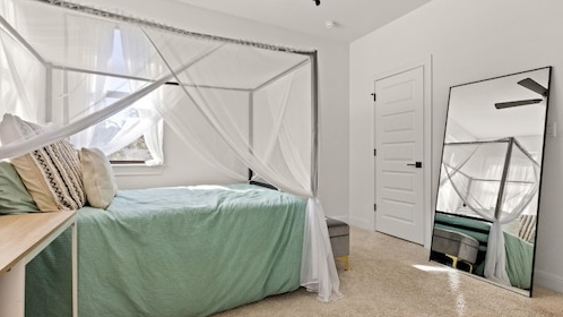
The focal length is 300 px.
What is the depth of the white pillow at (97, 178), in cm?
189.9
